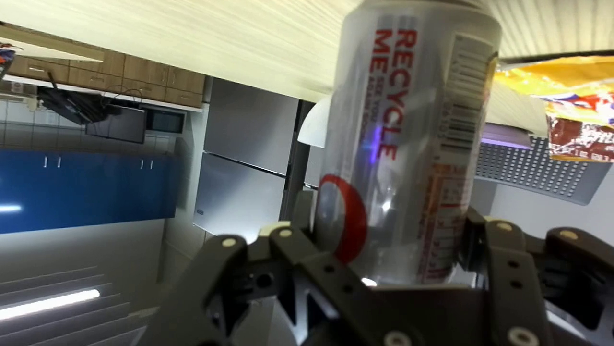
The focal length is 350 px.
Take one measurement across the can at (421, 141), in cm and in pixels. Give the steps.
Real size: about 5.2 cm
Endpoints: (327, 127), (478, 150)
Size in the image = sqrt((478 - 327)^2 + (150 - 127)^2) = 153 px
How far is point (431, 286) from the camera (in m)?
0.10
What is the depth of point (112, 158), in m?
4.41
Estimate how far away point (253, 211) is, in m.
2.39
